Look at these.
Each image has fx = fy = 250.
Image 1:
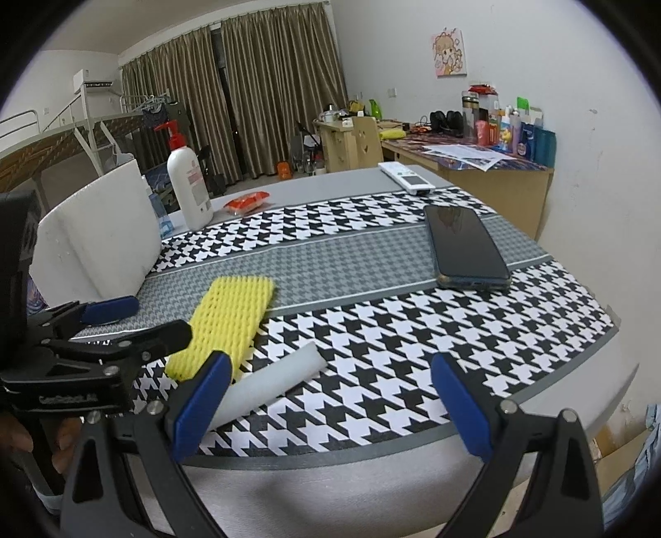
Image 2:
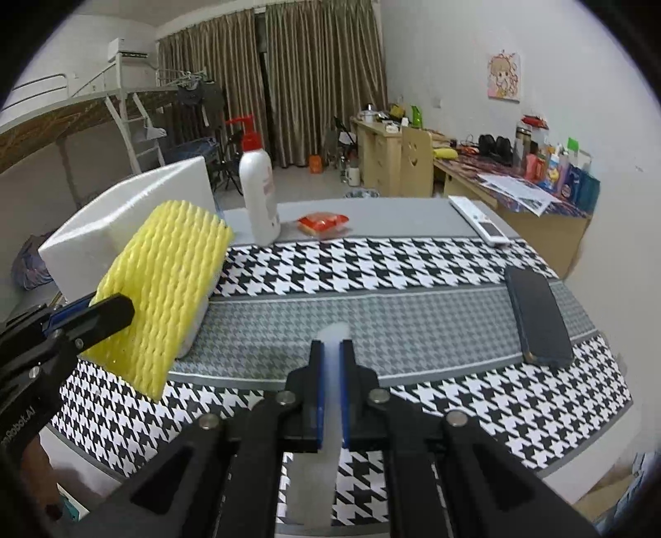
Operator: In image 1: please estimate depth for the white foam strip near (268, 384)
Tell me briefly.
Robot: About 5.9 inches from the camera.
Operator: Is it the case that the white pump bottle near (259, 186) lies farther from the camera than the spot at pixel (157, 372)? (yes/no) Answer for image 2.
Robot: Yes.
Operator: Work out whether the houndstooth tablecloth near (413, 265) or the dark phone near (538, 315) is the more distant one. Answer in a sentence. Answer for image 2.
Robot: The farther one is the houndstooth tablecloth.
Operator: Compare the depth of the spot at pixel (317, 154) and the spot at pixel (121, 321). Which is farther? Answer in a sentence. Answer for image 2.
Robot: The spot at pixel (317, 154), it's more distant.
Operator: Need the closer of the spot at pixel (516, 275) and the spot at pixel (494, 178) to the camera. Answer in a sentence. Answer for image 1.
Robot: The spot at pixel (516, 275) is the nearer one.
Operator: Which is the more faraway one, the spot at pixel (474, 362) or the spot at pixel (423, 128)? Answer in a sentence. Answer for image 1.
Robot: The spot at pixel (423, 128) is the more distant one.
